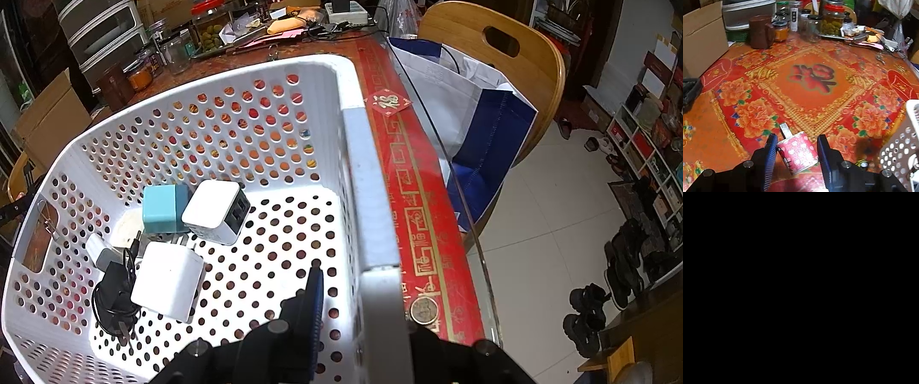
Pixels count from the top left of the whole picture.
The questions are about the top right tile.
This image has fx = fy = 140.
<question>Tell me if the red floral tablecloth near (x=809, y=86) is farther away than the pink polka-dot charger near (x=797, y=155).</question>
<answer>Yes</answer>
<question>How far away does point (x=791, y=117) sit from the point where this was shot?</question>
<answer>10.9 inches</answer>
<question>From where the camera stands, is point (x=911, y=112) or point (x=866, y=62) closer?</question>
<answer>Point (x=911, y=112)</answer>
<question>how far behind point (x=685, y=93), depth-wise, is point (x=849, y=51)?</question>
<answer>9.5 inches</answer>
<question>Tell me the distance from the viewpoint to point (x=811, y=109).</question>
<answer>11.5 inches</answer>
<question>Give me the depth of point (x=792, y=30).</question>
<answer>22.9 inches</answer>
